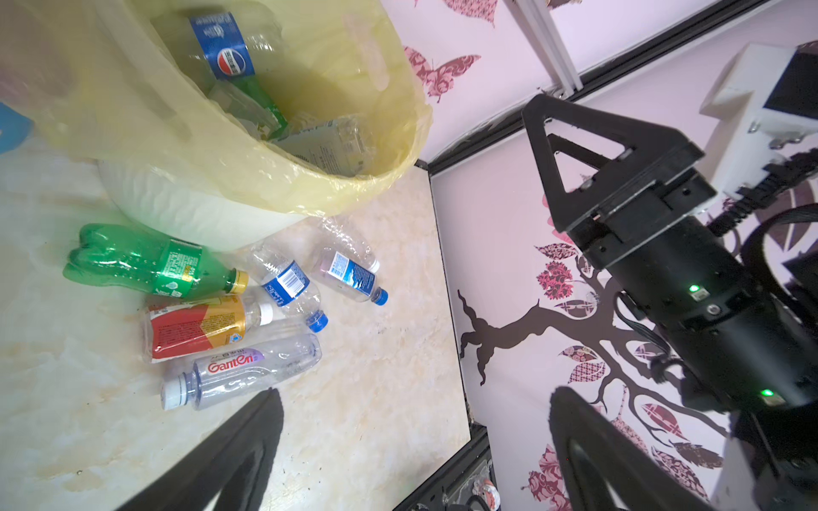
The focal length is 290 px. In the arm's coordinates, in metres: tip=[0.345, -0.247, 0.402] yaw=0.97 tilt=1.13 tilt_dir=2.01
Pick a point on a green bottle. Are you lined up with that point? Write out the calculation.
Green bottle: pixel (123, 256)
Going straight down, the gripper lands at: (172, 393)
Offset right in the picture ≈ -0.078 m
Offset up in the picture ≈ 0.121 m
Picture right, in the arm's axes = (cos(yaw), sin(yaw)) = (cos(0.97), sin(0.97)) = (0.565, 0.825)
Picture up, in the arm's axes = (-sin(yaw), cos(yaw)) = (-0.825, 0.565)
Move = offset right × picture right + offset up × picture up = -0.078 × (0.565, 0.825) + 0.121 × (-0.825, 0.565) = (-0.144, 0.004) m
New position = tip + move = (0.345, -0.247) + (-0.144, 0.004) = (0.201, -0.243) m
Distance to move = √((-0.144)² + 0.004²) = 0.144 m
Lined up (within 0.02 m)? 0.144 ≥ 0.02, so no
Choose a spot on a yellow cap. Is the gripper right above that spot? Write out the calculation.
Yellow cap: pixel (243, 279)
Going straight down, the gripper lands at: (172, 393)
Offset right in the picture ≈ 0.040 m
Offset up in the picture ≈ 0.129 m
Picture right, in the arm's axes = (cos(yaw), sin(yaw)) = (cos(0.97), sin(0.97)) = (0.565, 0.825)
Picture up, in the arm's axes = (-sin(yaw), cos(yaw)) = (-0.825, 0.565)
Move = offset right × picture right + offset up × picture up = 0.040 × (0.565, 0.825) + 0.129 × (-0.825, 0.565) = (-0.084, 0.106) m
New position = tip + move = (0.345, -0.247) + (-0.084, 0.106) = (0.261, -0.141) m
Distance to move = √((-0.084)² + 0.106²) = 0.135 m
Lined up (within 0.02 m)? 0.135 ≥ 0.02, so no
